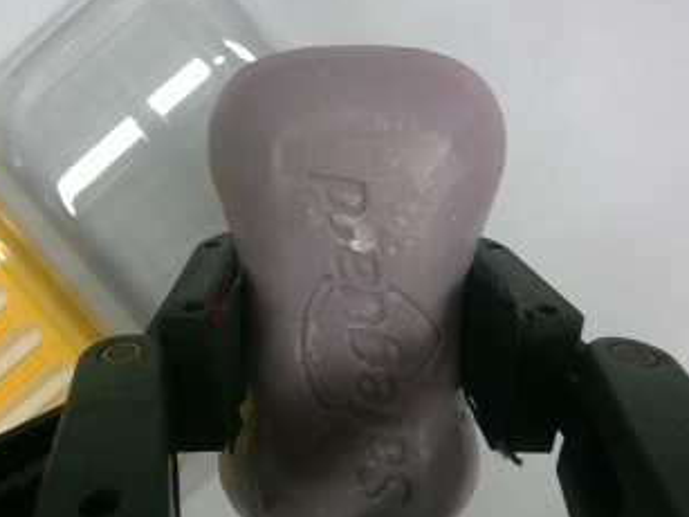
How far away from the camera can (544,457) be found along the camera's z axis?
0.181m

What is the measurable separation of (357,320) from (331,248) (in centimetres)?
1.1

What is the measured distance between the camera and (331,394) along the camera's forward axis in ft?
0.232

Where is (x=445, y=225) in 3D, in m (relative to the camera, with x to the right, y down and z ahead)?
(0.014, -0.005, 0.069)

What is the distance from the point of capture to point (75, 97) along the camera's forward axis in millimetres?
159

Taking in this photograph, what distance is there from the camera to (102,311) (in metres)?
0.156

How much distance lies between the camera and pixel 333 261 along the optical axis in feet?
0.220

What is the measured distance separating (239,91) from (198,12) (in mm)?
114

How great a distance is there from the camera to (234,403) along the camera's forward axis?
75 mm

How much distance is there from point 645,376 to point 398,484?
3.7cm

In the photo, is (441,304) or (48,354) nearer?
(441,304)

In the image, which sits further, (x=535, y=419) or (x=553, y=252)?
(x=553, y=252)

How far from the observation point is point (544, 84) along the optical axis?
0.171m

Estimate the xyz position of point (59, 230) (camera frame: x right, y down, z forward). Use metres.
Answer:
(-0.099, -0.010, 0.161)

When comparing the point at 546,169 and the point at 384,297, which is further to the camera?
the point at 546,169

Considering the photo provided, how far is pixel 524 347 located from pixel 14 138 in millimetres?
173

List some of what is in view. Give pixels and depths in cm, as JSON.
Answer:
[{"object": "purple soap bar", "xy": [360, 246], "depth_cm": 6.7}]

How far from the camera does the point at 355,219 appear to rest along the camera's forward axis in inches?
2.60
